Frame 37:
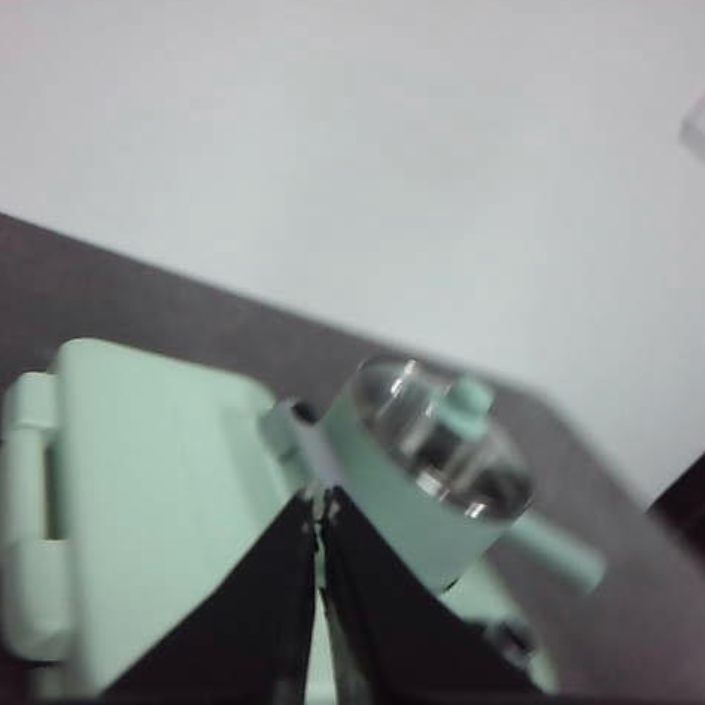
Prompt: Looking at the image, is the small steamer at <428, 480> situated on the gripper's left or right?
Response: right

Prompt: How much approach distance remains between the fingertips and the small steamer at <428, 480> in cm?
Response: 25.8 centimetres

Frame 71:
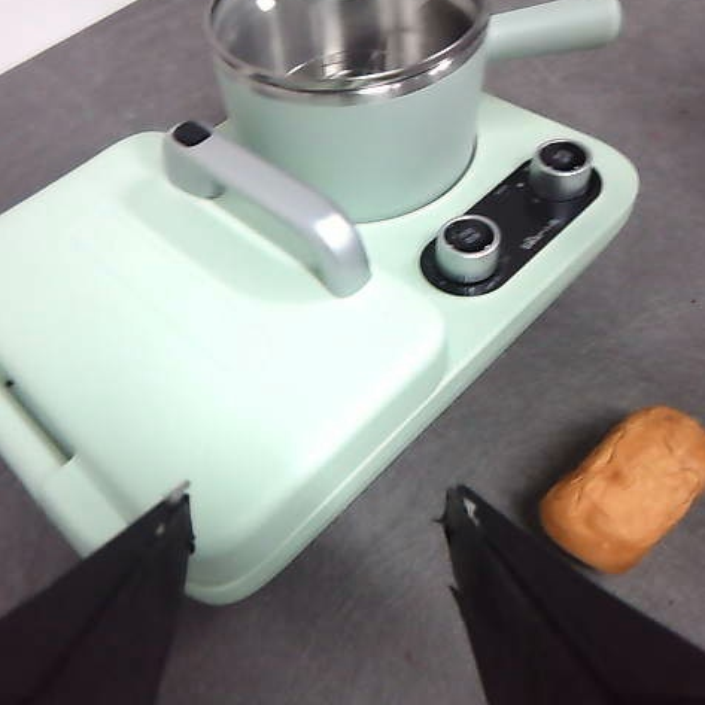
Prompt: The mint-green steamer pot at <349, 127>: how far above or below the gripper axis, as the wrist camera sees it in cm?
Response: up: 5.6 centimetres

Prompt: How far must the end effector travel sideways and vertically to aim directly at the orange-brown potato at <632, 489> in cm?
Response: right: 14.2 centimetres, down: 9.7 centimetres

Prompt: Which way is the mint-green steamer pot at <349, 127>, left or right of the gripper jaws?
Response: right

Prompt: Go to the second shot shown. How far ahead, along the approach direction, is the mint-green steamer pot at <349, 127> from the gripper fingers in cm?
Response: 25.6 centimetres

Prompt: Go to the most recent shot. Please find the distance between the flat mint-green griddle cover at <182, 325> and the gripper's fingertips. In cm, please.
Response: 21.0 centimetres

